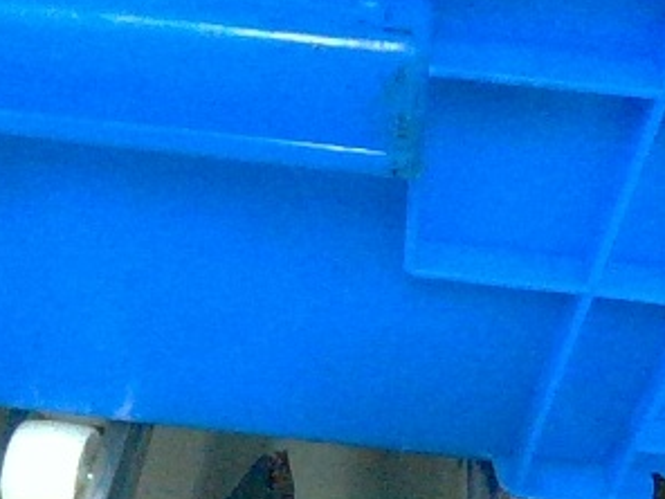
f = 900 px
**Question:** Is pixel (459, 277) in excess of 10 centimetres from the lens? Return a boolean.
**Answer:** true

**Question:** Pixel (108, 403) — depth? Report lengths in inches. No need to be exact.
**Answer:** 9 inches.

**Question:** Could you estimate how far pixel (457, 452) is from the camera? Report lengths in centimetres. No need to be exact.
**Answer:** Roughly 24 centimetres from the viewpoint.

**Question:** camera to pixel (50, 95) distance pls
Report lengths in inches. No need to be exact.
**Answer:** Roughly 6 inches.

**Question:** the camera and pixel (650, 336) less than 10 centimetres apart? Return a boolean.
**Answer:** false

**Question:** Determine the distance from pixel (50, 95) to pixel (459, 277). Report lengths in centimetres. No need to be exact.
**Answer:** Somewhere around 8 centimetres.

